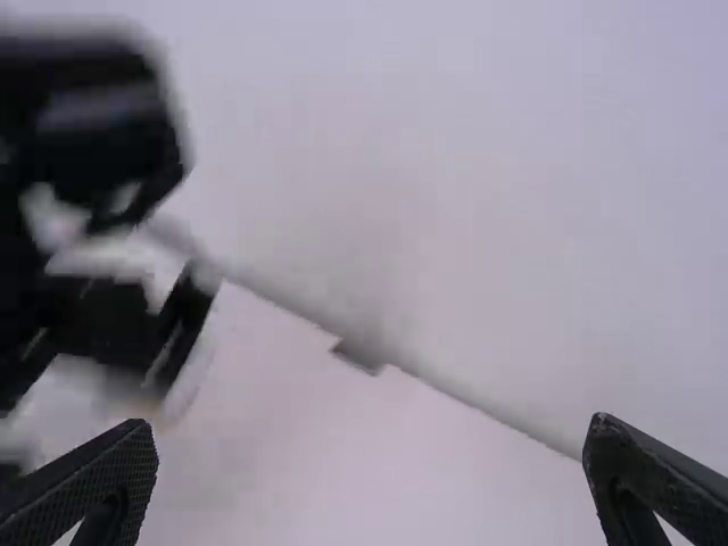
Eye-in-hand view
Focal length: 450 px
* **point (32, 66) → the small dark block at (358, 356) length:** 44 cm
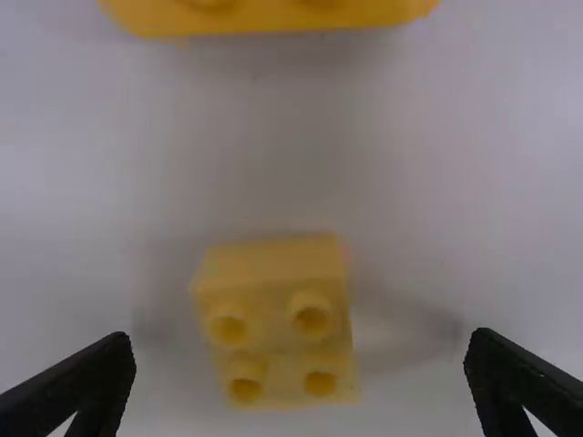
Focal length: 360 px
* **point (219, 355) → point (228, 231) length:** 3 cm
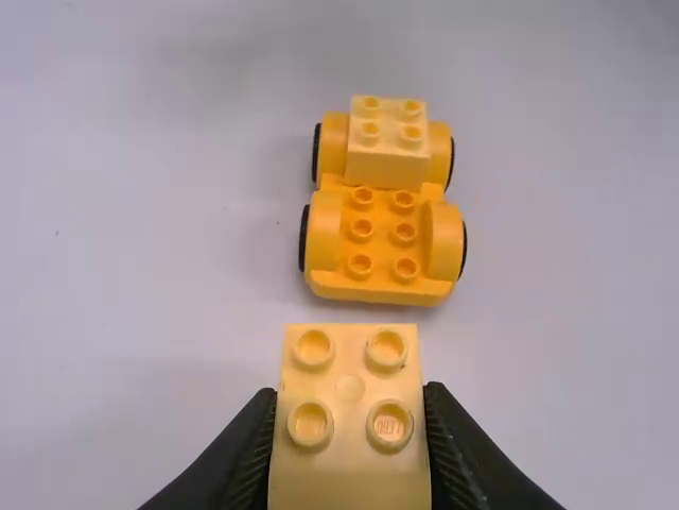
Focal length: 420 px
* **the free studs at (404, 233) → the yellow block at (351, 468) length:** 9 cm
